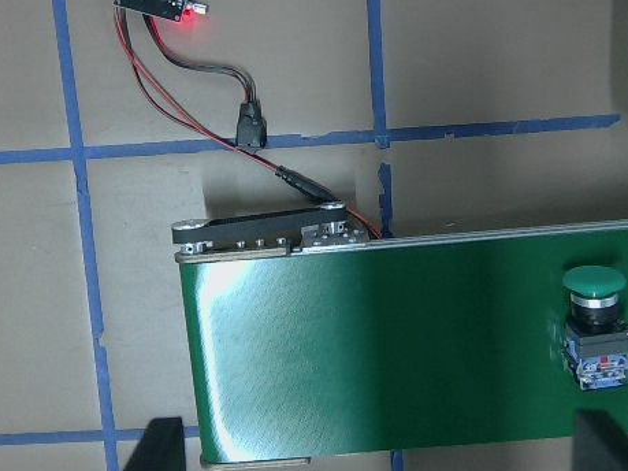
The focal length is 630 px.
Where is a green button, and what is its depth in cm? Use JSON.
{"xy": [586, 279], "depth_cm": 42.7}
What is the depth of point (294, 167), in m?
0.502
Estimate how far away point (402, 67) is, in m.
0.490
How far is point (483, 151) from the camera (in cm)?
49.9
